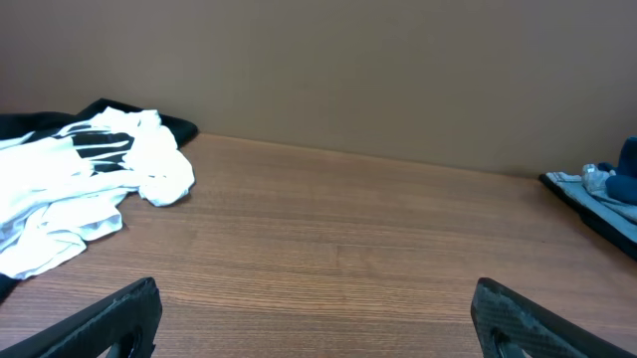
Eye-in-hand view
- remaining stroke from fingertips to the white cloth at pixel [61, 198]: 8.8 in.
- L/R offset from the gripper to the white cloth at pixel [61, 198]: 10.7 in to the left.
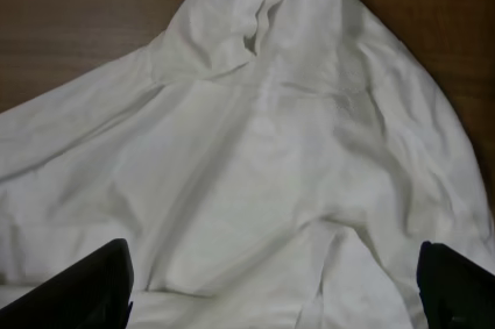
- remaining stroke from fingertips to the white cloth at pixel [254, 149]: 6.7 in.
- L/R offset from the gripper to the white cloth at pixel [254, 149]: 0.9 in to the left.
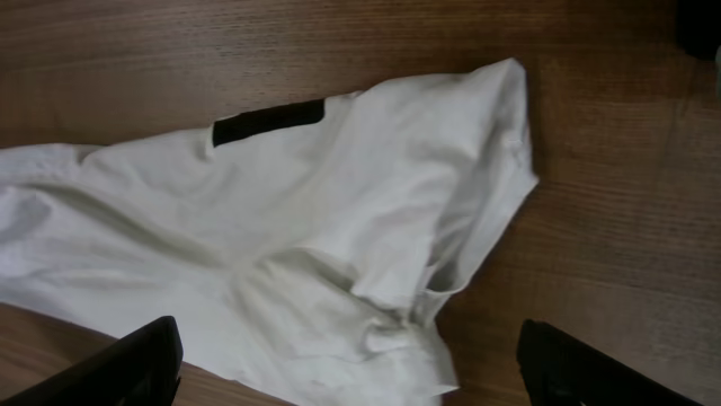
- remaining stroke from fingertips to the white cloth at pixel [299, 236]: 6.0 in.
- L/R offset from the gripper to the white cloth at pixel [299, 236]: 1.6 in to the left.
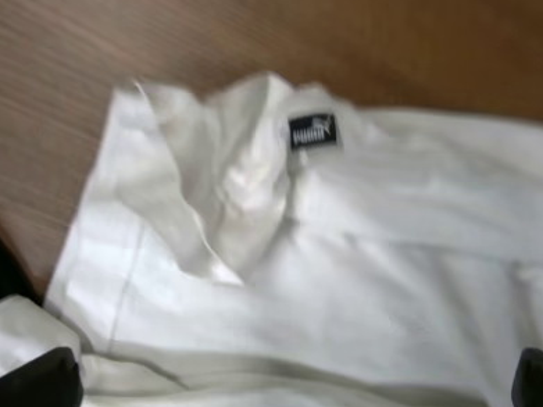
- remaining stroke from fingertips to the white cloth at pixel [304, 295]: 4.1 in.
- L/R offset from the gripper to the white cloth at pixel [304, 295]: 0.1 in to the right.
